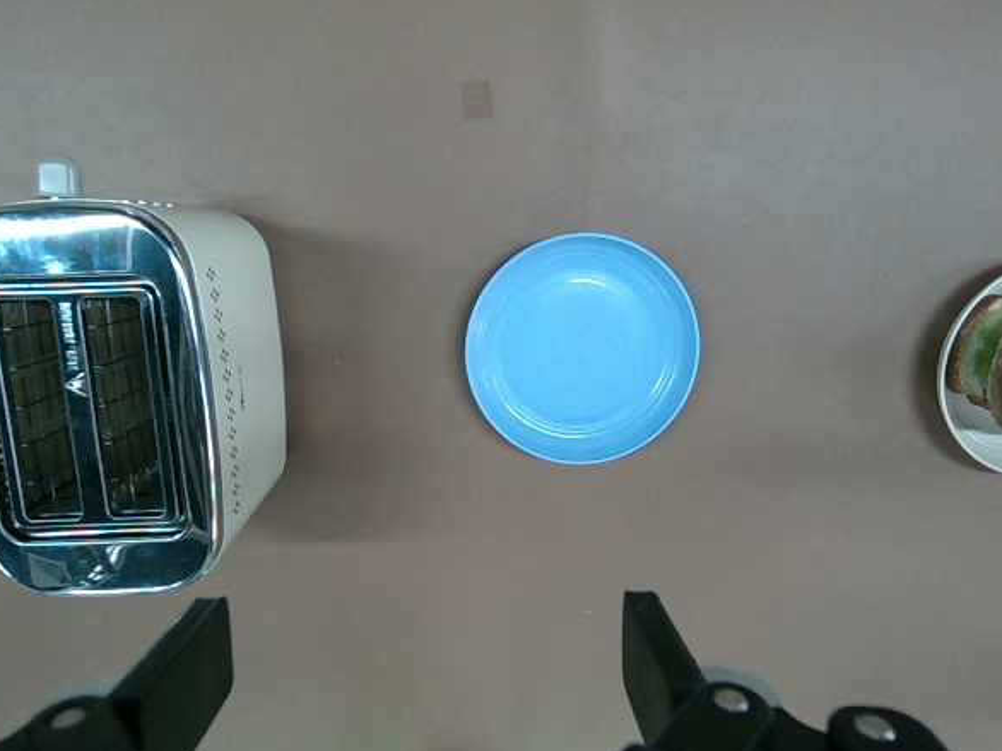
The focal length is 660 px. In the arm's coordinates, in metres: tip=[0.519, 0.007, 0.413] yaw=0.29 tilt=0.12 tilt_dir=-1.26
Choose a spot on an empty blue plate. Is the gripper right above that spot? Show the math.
Empty blue plate: pixel (583, 346)
Where the gripper would land: (460, 331)
Offset right in the image ≈ 0.107 m
Offset up in the image ≈ -0.015 m
Image right, in the arm's axes = (cos(yaw), sin(yaw)) = (cos(0.29), sin(0.29)) = (0.958, 0.286)
Image up, in the arm's axes = (-sin(yaw), cos(yaw)) = (-0.286, 0.958)
Move = offset right × image right + offset up × image up = 0.107 × (0.958, 0.286) + (-0.015) × (-0.286, 0.958) = (0.107, 0.016) m
Target = tip + move = (0.519, 0.007) + (0.107, 0.016) = (0.626, 0.023) m
Distance to move = √(0.107² + 0.016²) = 0.108 m
Lined up (within 0.02 m)? 0.108 ≥ 0.02, so no
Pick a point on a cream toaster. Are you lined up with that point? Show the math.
Cream toaster: pixel (110, 394)
Where the gripper would land: (460, 331)
Offset right in the image ≈ -0.214 m
Offset up in the image ≈ -0.006 m
Image right, in the arm's axes = (cos(yaw), sin(yaw)) = (cos(0.29), sin(0.29)) = (0.958, 0.286)
Image up, in the arm's axes = (-sin(yaw), cos(yaw)) = (-0.286, 0.958)
Move = offset right × image right + offset up × image up = -0.214 × (0.958, 0.286) + (-0.006) × (-0.286, 0.958) = (-0.203, -0.067) m
Target = tip + move = (0.519, 0.007) + (-0.203, -0.067) = (0.316, -0.060) m
Distance to move = √((-0.203)² + (-0.067)²) = 0.214 m
Lined up (within 0.02 m)? 0.214 ≥ 0.02, so no
